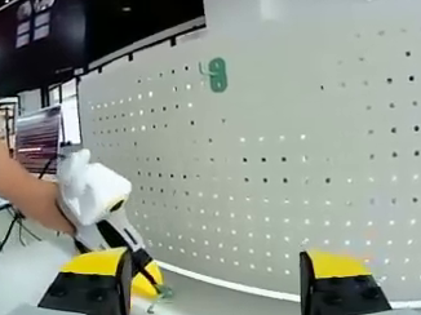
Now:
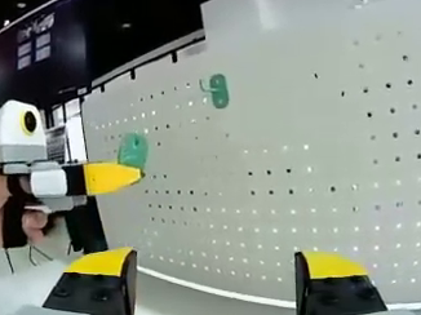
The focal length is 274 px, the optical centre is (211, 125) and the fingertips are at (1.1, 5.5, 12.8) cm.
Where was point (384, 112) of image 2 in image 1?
[383, 107]
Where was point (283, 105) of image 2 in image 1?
[281, 93]
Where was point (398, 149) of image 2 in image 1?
[395, 144]
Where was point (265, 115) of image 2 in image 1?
[263, 102]
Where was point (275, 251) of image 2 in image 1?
[266, 240]
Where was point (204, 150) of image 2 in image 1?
[199, 134]
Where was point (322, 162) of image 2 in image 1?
[318, 152]
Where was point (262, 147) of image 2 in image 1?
[259, 135]
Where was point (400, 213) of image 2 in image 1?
[395, 209]
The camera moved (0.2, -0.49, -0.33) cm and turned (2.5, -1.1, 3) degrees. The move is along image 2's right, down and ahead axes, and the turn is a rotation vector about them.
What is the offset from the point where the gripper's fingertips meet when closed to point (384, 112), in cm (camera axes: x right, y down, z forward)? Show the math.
Same point in image 1: (383, 107)
Lens distortion: too large to triangulate
Depth ≈ 24.5 cm
Right of the camera ≈ 18.1 cm
Down from the camera ≈ -1.3 cm
From the fingertips = (right, down, depth) − fingertips = (18.1, -1.3, 24.5) − (1.1, 5.5, 12.8) = (17.0, -6.8, 11.7) cm
Between the fingers? no
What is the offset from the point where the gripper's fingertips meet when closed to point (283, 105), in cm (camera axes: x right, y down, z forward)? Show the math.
Same point in image 1: (281, 93)
Lens distortion: small
With the camera's turn undone = (281, 93) rotated by (-2.5, 1.1, -3) degrees = (285, 101)
Shift in y = 101 − 105 = -4 px, too small to triangulate
Depth ≈ 31.1 cm
Right of the camera ≈ 8.4 cm
Down from the camera ≈ -2.3 cm
From the fingertips = (right, down, depth) − fingertips = (8.4, -2.3, 31.1) − (1.1, 5.5, 12.8) = (7.3, -7.8, 18.3) cm
Between the fingers? no
